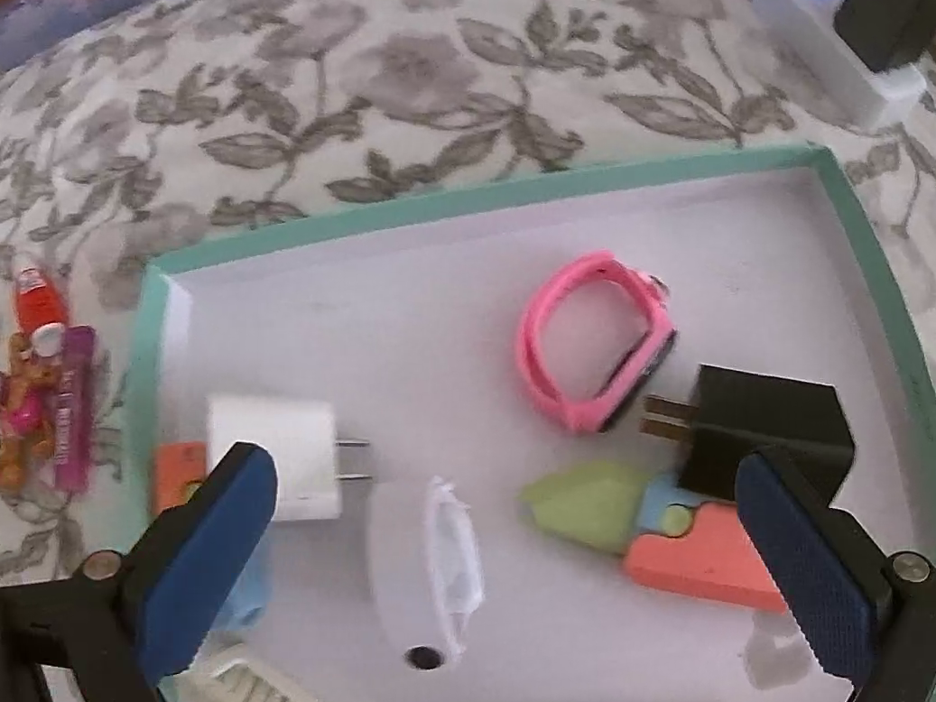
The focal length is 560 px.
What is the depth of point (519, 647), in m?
0.157
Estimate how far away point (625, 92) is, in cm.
25.8
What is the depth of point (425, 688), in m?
0.152
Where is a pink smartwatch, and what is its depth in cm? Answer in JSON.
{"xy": [583, 416], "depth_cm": 17.2}
